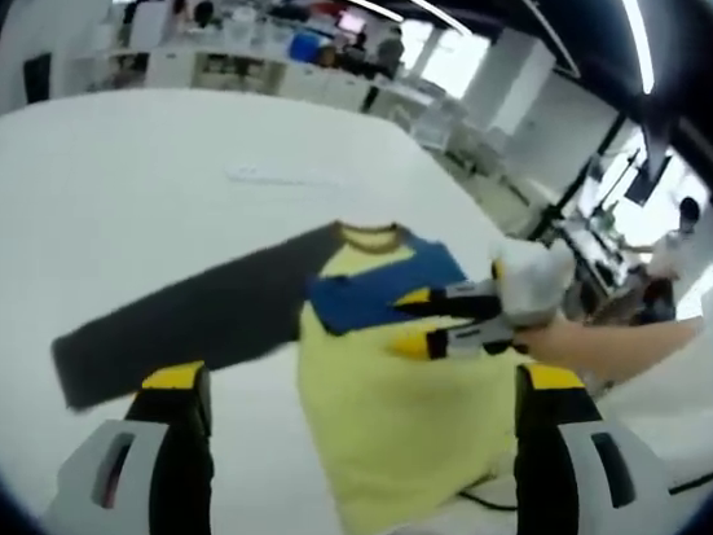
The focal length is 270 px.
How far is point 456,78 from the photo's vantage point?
15.087 ft

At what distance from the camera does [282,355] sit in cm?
28.3

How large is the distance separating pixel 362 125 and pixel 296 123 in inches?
12.48

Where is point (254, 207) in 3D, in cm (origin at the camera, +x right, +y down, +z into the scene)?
(-16.7, -9.5, 42.0)

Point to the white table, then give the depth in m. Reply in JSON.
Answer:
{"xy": [130, 194], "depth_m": 0.325}

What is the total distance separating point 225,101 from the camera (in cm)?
68.9

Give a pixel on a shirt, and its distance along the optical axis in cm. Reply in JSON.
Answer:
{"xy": [401, 428], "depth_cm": 26.8}

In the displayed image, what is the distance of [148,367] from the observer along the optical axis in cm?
20.5

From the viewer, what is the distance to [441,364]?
0.349 metres

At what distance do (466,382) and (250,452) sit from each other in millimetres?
288

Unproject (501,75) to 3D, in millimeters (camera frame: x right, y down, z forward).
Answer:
(2215, -2886, 3000)

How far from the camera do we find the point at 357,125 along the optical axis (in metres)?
0.922

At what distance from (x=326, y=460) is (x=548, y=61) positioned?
516.5 centimetres

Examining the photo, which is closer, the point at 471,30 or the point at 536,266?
the point at 536,266

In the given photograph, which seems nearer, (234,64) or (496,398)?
(496,398)

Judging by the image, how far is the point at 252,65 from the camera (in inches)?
127.56

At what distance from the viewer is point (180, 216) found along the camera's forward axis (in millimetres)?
347

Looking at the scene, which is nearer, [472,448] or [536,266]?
[536,266]

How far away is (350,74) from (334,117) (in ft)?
5.053
